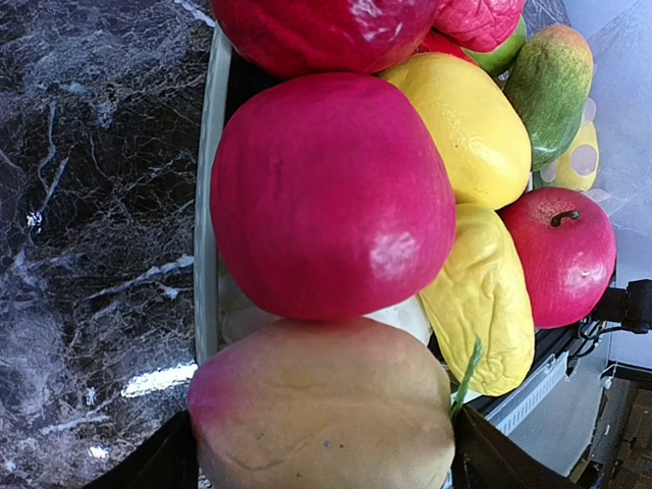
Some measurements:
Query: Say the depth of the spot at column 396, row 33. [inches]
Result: around 3.2 inches
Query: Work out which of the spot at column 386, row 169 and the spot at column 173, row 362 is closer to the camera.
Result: the spot at column 386, row 169
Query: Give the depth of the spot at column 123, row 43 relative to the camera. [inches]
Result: around 6.2 inches
